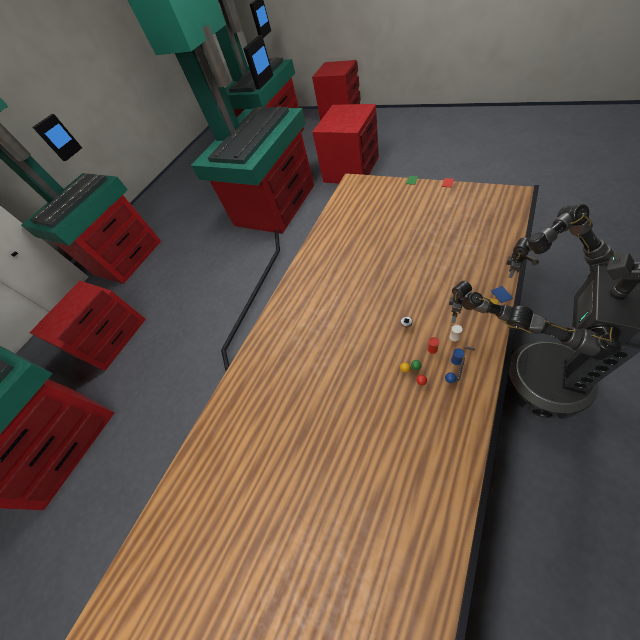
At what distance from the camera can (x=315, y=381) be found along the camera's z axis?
1930mm

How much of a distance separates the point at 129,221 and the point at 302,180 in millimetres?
2280

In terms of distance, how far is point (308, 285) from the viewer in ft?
7.740

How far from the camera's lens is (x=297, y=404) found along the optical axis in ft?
6.149

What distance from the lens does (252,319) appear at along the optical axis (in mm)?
3391

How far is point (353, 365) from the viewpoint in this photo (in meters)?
1.935

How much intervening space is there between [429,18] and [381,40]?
0.693 m

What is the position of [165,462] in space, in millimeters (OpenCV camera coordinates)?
(-1338, 1234, 2732)

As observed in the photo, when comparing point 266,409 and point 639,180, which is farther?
point 639,180

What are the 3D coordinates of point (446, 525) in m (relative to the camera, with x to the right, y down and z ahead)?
(0.570, 0.926, 1.422)

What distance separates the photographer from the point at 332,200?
284.6cm

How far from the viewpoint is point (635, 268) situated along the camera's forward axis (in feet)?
4.530

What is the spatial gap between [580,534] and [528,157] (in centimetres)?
395.4

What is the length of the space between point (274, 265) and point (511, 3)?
4.252 metres

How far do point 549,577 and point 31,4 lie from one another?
729.7 centimetres

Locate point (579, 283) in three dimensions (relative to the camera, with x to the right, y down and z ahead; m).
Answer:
(2.335, -0.328, 2.840)

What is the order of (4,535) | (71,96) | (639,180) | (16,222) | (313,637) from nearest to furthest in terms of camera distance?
(313,637), (4,535), (639,180), (16,222), (71,96)

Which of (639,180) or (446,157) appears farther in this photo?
(446,157)

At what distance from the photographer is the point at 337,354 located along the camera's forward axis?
1.999 m

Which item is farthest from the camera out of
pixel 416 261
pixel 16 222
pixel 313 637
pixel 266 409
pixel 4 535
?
pixel 16 222

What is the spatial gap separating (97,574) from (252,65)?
470.4cm

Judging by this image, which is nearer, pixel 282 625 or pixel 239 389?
pixel 282 625

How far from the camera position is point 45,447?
2.569m
